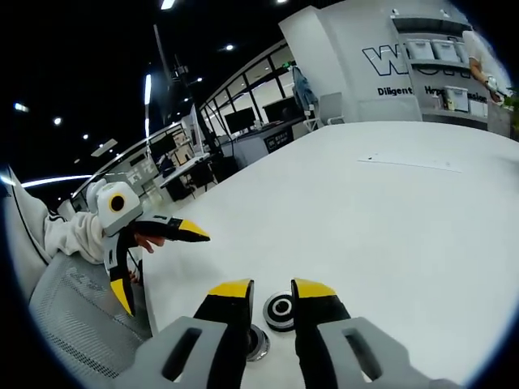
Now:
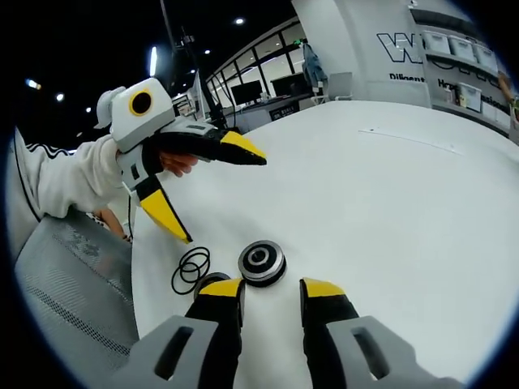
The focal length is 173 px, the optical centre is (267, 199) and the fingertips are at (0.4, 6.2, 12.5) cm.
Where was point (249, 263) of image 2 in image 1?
[273, 313]
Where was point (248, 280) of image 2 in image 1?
[272, 326]
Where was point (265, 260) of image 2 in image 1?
[288, 311]
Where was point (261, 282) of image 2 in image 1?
[285, 328]
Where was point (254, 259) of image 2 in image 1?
[277, 310]
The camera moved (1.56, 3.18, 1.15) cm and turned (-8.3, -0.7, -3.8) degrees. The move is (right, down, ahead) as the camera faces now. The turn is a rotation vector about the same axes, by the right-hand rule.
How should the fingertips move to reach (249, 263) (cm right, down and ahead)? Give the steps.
Same point in image 1: (273, 313)
Lens distortion: noticeable, but triangulation still works here
Corrected for the turn = (273, 313) rotated by (8.3, 0.7, 3.8) degrees = (268, 280)
Parallax in x = 268 - 249 = 19 px
Pixels from centre = 268 - 267 = 1 px
Depth = (focal length × move right - pixels from centre × move ahead) / parallax = (173 × 1.56 - 1 × 1.15) / 19 = (269.88 - 1.15) / 19 = 268.73 / 19 = 14.1 cm
Right of the camera ≈ -1.6 cm
Down from the camera ≈ 5.6 cm
Offset = (right, down, depth) - fingertips = (-1.6, 5.6, 14.1) - (0.4, 6.2, 12.5) = (-2.0, -0.6, 1.6) cm
If I closed now, would that point be between the fingertips? no
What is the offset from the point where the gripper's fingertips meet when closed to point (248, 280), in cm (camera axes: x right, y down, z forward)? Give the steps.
Same point in image 1: (272, 326)
Lens distortion: noticeable, but triangulation still works here
Corrected for the turn = (272, 326) rotated by (8.3, 0.7, 3.8) degrees = (267, 291)
Parallax in x = 267 - 248 = 19 px
Pixels from centre = 267 - 267 = 0 px
Depth = (focal length × move right - pixels from centre × move ahead) / parallax = (173 × 1.56 - 0 × 1.15) / 19 = (269.88 - 0) / 19 = 269.88 / 19 = 14.2 cm
Right of the camera ≈ -1.7 cm
Down from the camera ≈ 7.3 cm
Offset = (right, down, depth) - fingertips = (-1.7, 7.3, 14.2) - (0.4, 6.2, 12.5) = (-2.1, 1.1, 1.7) cm
If I closed now, would that point be between the fingertips? no
